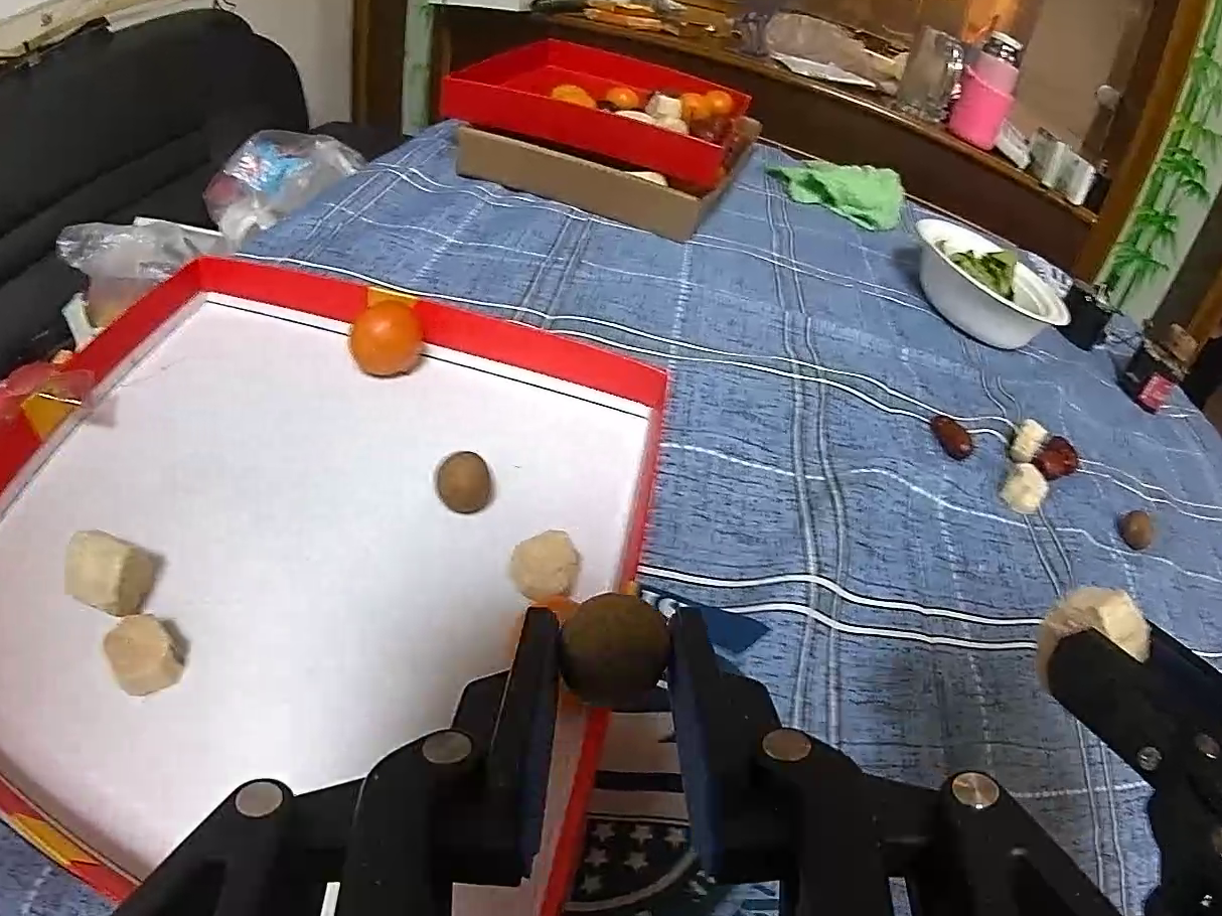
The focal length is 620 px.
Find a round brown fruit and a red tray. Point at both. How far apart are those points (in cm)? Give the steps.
Round brown fruit: at (615, 640), depth ≈ 10.9 cm
Red tray: at (503, 91), depth ≈ 42.0 cm
Offset across the image ≈ 34.0 cm
Depth offset = 42.0 - 10.9 = 31.1 cm
Total distance = √(offset across the image² + depth offset²) = √(34.0² + 31.1²) = 46.1 cm
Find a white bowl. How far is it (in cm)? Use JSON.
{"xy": [967, 304], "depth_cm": 40.7}
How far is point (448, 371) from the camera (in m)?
0.29
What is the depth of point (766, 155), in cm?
62.0
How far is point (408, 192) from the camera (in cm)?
42.2
